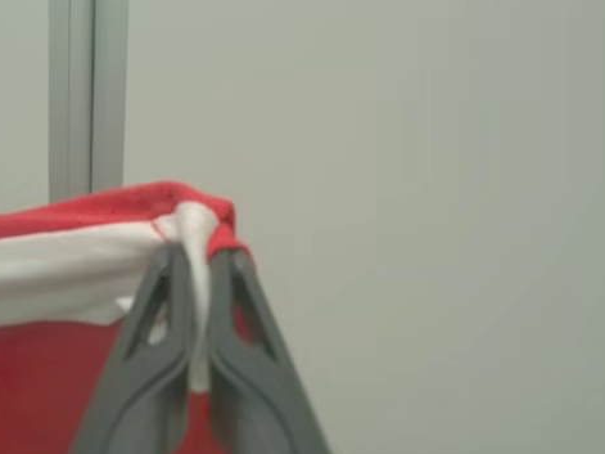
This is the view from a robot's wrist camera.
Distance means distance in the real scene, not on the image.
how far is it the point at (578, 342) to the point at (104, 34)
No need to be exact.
45 cm.
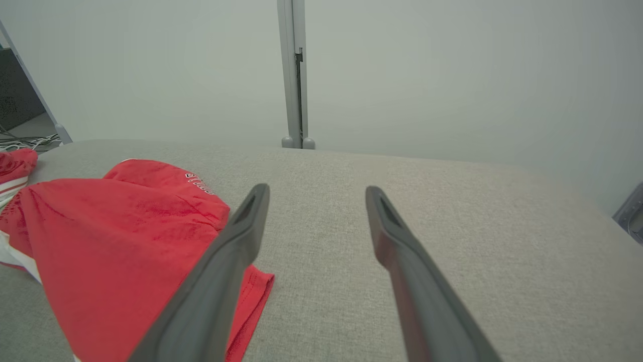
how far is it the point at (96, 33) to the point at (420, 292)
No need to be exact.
104 cm.
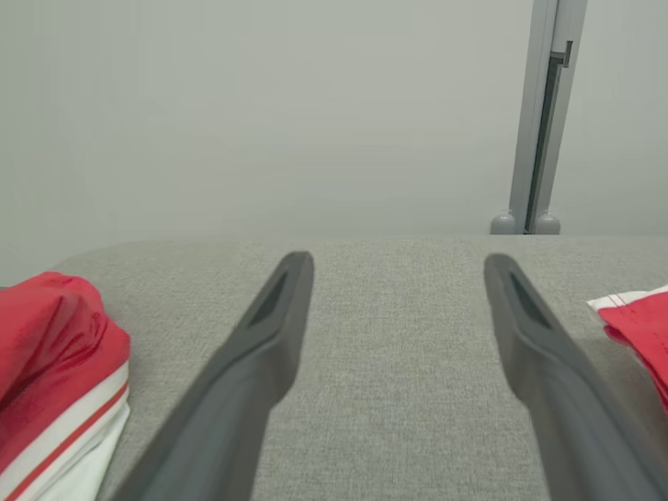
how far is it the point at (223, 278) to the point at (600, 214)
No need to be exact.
58 cm.
